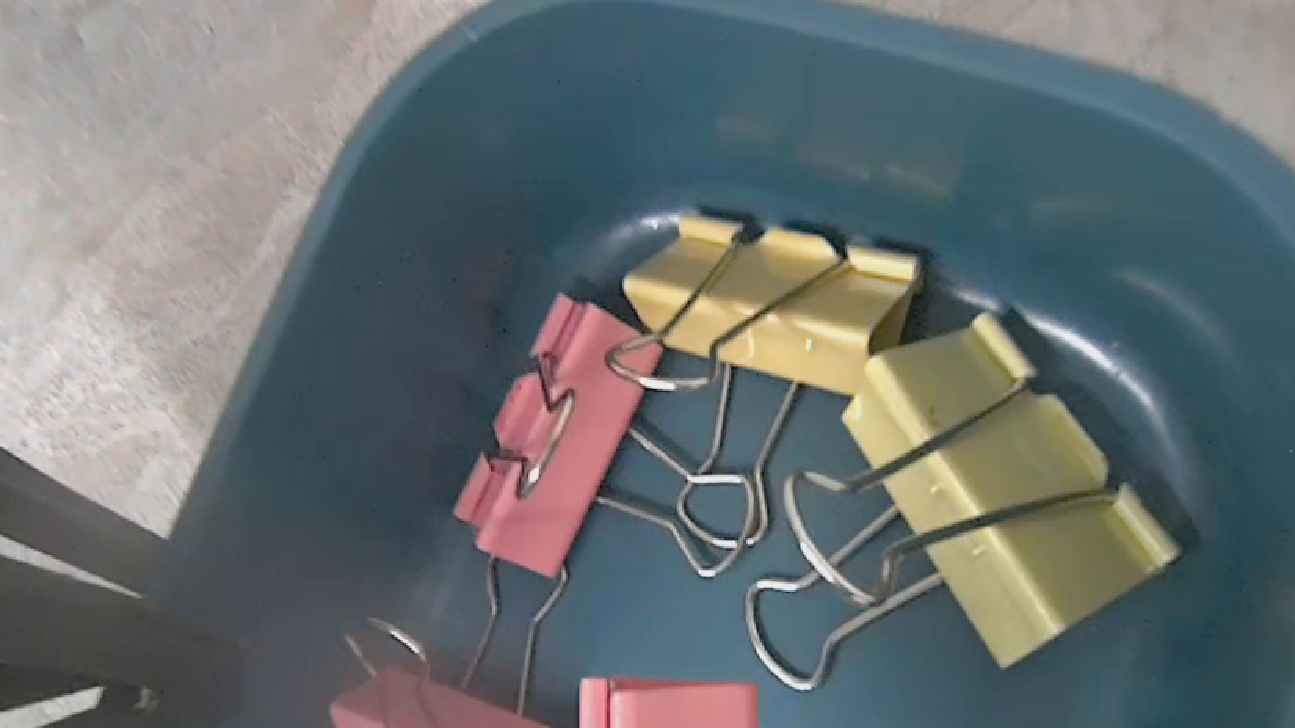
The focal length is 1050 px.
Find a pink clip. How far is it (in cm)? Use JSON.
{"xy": [563, 419], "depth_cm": 20.9}
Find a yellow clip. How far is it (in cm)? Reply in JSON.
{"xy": [773, 302], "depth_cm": 19.3}
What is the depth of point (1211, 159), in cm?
12.8
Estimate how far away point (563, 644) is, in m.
0.216
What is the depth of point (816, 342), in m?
0.188
